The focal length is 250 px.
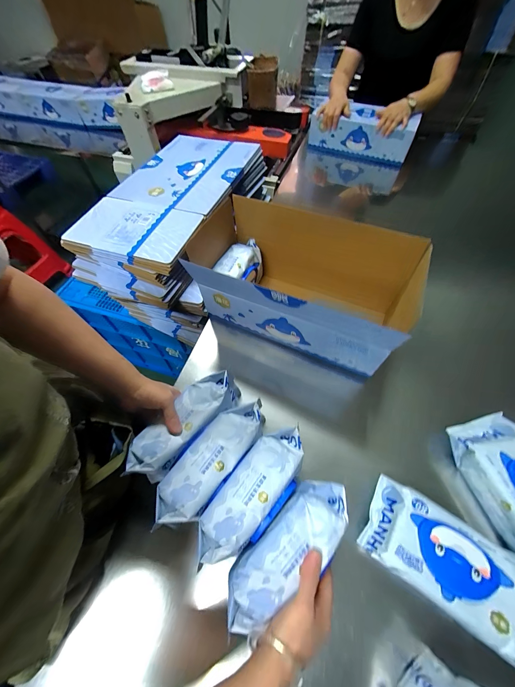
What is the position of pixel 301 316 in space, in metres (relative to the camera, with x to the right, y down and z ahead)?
(0.082, -0.049, 0.470)

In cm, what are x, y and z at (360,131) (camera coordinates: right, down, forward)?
(40.0, -82.7, 98.4)

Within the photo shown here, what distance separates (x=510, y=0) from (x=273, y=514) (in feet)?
7.671

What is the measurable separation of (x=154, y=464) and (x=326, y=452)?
32.5 cm

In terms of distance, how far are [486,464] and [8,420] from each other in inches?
23.54

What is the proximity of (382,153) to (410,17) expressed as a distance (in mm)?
413

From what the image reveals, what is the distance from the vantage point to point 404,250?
0.482 meters

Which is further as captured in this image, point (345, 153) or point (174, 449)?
point (345, 153)

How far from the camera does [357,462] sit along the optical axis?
0.492 m

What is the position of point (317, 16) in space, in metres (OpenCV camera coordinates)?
(0.312, -1.702, 1.315)

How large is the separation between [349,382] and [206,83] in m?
1.234

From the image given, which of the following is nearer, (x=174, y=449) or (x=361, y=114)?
(x=174, y=449)

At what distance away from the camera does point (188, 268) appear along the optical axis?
48.4 centimetres

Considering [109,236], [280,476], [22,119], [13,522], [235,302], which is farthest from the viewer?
[22,119]

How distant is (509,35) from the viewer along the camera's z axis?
50.83 inches

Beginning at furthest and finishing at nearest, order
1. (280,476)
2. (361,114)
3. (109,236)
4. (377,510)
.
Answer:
(361,114) → (109,236) → (377,510) → (280,476)

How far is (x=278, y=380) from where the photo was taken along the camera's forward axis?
0.731 m

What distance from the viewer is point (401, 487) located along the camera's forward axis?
397 millimetres

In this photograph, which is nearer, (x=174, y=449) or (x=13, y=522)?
(x=13, y=522)

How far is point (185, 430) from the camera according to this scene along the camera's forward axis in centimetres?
39.1

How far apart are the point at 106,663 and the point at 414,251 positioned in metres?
0.866

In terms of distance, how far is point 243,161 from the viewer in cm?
75.8

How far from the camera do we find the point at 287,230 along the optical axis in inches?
22.83
